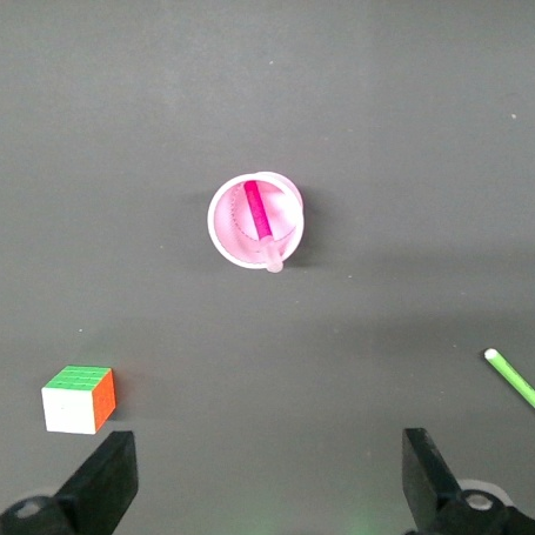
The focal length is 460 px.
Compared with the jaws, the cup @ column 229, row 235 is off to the left.
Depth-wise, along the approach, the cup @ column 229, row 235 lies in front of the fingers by 324 mm.
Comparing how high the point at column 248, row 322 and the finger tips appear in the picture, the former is higher.
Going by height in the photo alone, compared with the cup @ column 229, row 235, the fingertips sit lower.
